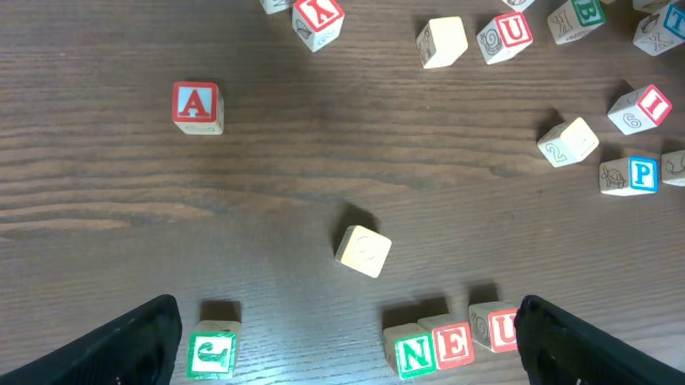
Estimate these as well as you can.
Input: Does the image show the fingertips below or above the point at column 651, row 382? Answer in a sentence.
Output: In the image, the fingertips are above the point at column 651, row 382.
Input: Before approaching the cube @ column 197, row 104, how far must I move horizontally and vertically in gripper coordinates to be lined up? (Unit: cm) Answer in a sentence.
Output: In gripper coordinates, pointing the fingers straight at the cube @ column 197, row 104 calls for a shift of 10.5cm left and 2.1cm up.
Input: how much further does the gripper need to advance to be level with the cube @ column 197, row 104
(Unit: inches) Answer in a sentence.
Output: The remaining forward travel before the fingers are even with the cube @ column 197, row 104 is 7.0in.
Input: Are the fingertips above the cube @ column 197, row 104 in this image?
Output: No.
